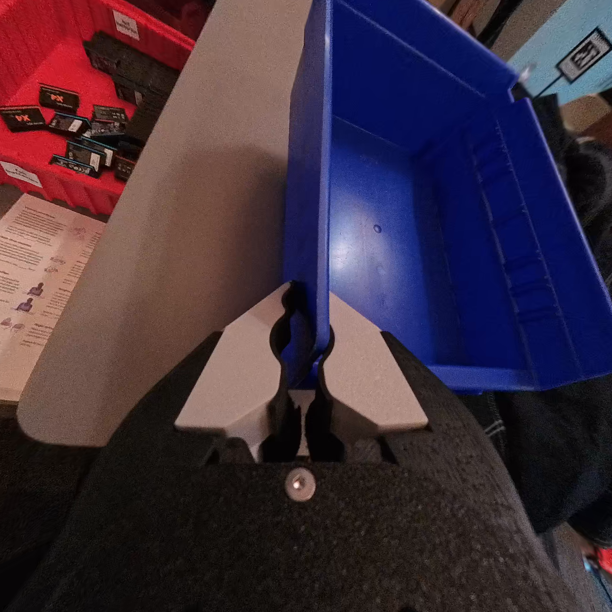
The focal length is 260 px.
Prompt: Which one is farther, camera-wise: the empty blue plastic bin @ (414, 231) or the red bin @ (49, 66)?
Response: the red bin

Prompt: In this image, which is closer: the printed sheet @ (33, 265) or the spot at pixel (538, 175)?
Response: the spot at pixel (538, 175)

Prompt: Need depth of the spot at pixel (284, 81) from the camera. Report lengths in mm.
Response: about 339 mm

